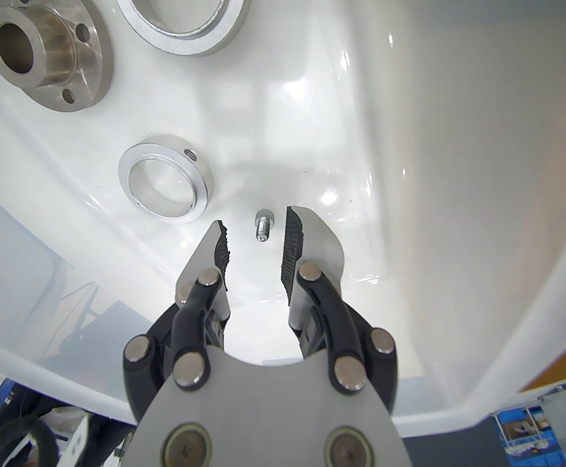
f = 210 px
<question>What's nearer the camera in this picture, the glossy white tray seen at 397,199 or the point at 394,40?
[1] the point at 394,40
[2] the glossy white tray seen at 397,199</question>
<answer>1</answer>
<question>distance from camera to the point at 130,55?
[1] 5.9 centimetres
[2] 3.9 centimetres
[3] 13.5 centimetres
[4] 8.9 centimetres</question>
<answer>4</answer>
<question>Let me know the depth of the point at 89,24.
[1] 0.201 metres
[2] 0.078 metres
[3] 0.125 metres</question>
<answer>2</answer>
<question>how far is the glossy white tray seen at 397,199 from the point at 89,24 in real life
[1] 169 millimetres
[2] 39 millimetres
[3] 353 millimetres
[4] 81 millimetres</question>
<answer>1</answer>
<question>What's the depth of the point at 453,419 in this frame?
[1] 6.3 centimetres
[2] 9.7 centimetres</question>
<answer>2</answer>
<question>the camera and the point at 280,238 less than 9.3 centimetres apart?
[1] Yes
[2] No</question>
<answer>2</answer>
